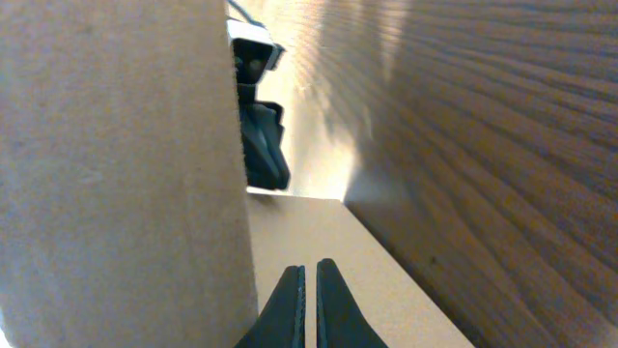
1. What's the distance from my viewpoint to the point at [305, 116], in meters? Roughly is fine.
0.41 m
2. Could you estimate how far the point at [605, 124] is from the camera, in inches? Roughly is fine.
4 in
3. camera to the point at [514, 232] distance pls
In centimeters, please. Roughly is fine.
13 cm
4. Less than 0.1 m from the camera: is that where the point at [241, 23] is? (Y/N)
N
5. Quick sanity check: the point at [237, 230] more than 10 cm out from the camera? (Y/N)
N
